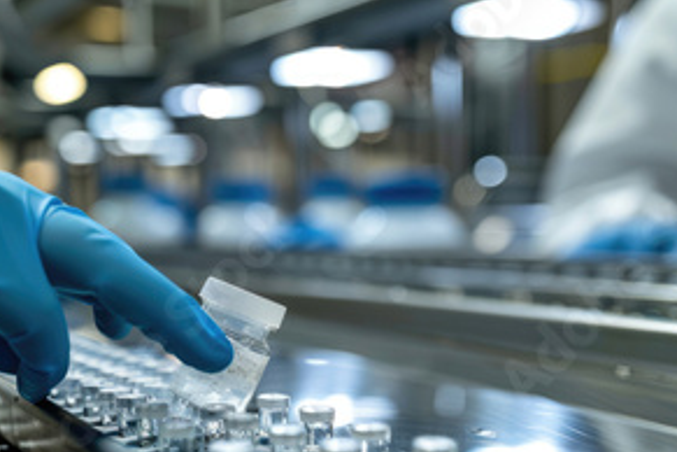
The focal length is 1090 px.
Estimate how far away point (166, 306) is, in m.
0.405
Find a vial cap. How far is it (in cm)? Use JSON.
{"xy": [243, 304], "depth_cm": 39.8}
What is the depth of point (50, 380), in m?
0.406
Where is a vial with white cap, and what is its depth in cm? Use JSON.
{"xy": [243, 339], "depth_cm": 40.3}
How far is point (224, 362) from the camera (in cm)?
39.5
